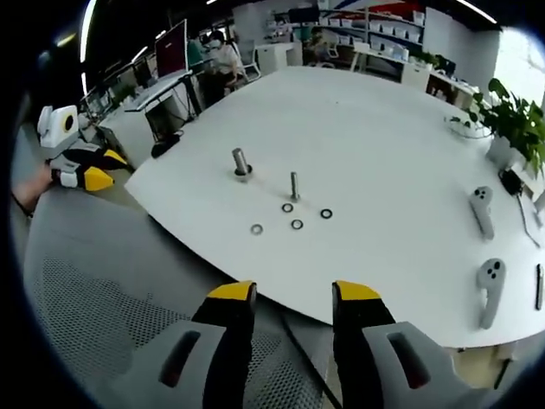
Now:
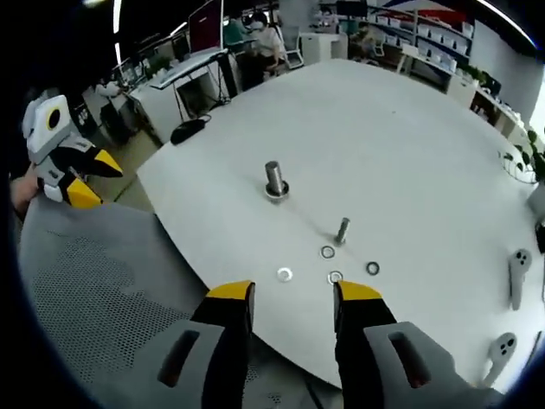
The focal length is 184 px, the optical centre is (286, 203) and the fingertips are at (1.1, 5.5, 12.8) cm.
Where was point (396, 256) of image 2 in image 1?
[349, 203]
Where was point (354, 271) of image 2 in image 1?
[311, 218]
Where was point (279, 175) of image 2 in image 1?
[243, 159]
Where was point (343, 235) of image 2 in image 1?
[296, 189]
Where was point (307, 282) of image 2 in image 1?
[275, 232]
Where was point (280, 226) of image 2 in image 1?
[248, 196]
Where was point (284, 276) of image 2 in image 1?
[257, 231]
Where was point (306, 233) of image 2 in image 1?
[269, 198]
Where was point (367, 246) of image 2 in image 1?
[320, 198]
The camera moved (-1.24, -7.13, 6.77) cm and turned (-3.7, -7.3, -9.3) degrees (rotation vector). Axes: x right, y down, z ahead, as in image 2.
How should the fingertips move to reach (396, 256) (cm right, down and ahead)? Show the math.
Match in image 1: (349, 203)
Lens distortion: too large to triangulate
Depth ≈ 20.7 cm
Right of the camera ≈ 14.7 cm
Down from the camera ≈ 7.1 cm
From the fingertips = (right, down, depth) - fingertips = (14.7, 7.1, 20.7) - (1.1, 5.5, 12.8) = (13.6, 1.6, 7.9) cm
Between the fingers? no
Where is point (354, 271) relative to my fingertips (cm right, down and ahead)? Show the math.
Match in image 1: (311, 218)
Lens distortion: too large to triangulate
Depth ≈ 20.7 cm
Right of the camera ≈ 8.4 cm
Down from the camera ≈ 8.4 cm
From the fingertips = (right, down, depth) - fingertips = (8.4, 8.4, 20.7) - (1.1, 5.5, 12.8) = (7.3, 2.9, 7.9) cm
Between the fingers? no
